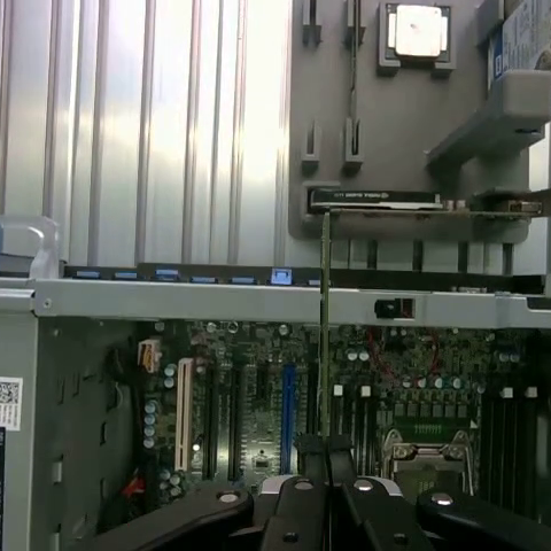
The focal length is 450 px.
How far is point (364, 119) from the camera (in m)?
0.38
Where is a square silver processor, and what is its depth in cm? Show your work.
Location: (420, 23)
Edge pixels: (389, 30), (445, 30)
Apparent size = 445 - 389 = 56 px
Actual size ≈ 4.8 cm
Depth = focal length * actual size / apparent size = 450 * 4.8 / 56 = 38.6 cm
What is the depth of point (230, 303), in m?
0.22
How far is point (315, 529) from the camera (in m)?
0.09
